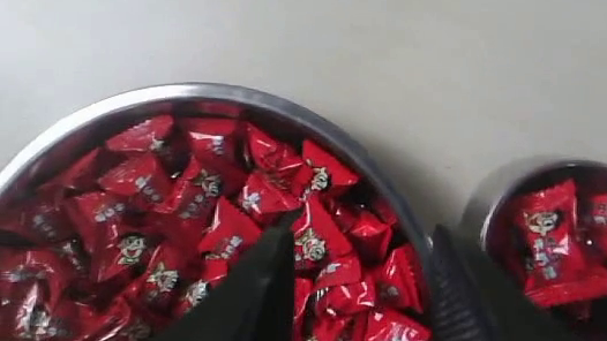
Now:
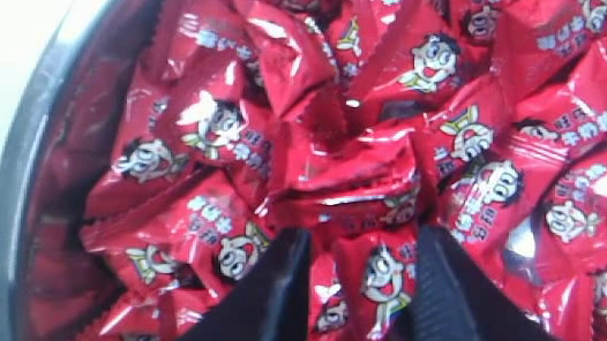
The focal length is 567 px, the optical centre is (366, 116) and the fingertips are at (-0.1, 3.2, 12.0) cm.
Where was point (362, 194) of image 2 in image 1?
[107, 335]
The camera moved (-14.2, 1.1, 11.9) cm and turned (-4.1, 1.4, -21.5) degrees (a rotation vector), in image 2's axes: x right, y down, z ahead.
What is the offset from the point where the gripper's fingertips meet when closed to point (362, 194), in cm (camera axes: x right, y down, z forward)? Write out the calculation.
Match in image 1: (107, 335)
Lens distortion: small
Corrected for the turn = (107, 335) rotated by (4.1, -1.4, 21.5) degrees = (40, 182)
Shift in x = 40 - 362 = -322 px
Pixels from centre = 40 - 366 = -326 px
Depth = (focal length * move right - pixels from centre * move ahead) / shift = (567 * (-14.2) - (-326) * 11.9) / (-322) = (-8051.4 - (-3879.4)) / (-322) = -4172 / (-322) = 13.0 cm
Right of the camera = (x - centre x) * depth / focal length = (362 - 366) * 13.0 / 567 = -0.1 cm
Down from the camera = (y - centre y) * depth / focal length = (194 - 116) * 13.0 / 567 = 1.8 cm
Offset = (right, down, depth) - fingertips = (-0.1, 1.8, 13.0) - (-0.1, 3.2, 12.0) = (0.0, -1.4, 1.0) cm
Between the fingers? maybe
